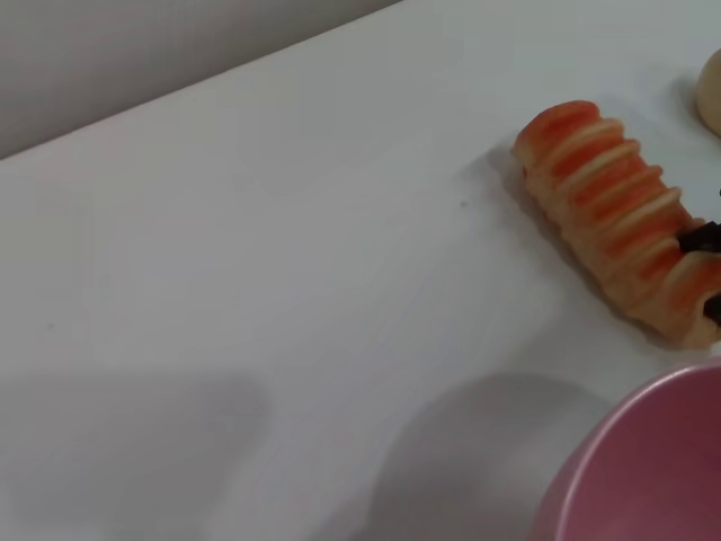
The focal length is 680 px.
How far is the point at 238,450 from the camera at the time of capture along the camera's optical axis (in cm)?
25.7

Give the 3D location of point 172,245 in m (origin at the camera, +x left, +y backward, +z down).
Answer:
(0.078, -0.298, -0.012)

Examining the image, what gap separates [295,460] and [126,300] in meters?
0.095

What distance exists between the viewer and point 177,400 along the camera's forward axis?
0.263 meters

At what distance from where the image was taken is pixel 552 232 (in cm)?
34.4

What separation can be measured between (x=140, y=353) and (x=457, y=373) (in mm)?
130

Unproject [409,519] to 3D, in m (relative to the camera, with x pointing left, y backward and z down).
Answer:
(-0.021, -0.256, 0.091)

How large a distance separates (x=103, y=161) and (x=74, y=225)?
37 mm

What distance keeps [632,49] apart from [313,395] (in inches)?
12.40

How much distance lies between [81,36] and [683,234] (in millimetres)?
281

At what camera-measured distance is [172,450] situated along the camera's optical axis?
25.3cm

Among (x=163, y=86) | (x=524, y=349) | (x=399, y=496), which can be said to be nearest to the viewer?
(x=399, y=496)

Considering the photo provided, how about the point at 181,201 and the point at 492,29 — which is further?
the point at 492,29

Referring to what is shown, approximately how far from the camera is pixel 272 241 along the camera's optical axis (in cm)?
30.9

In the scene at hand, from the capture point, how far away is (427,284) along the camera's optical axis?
313 mm

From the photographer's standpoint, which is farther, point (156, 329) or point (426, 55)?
point (426, 55)

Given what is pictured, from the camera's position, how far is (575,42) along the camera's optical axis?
0.429m

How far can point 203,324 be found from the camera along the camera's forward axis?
0.282 metres

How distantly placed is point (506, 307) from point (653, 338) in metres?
0.071

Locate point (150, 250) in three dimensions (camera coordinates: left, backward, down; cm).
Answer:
(8.7, -29.5, -1.0)

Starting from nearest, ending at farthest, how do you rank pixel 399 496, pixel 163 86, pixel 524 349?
pixel 399 496, pixel 524 349, pixel 163 86

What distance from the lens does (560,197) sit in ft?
1.053

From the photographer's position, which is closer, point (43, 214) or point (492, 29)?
point (43, 214)
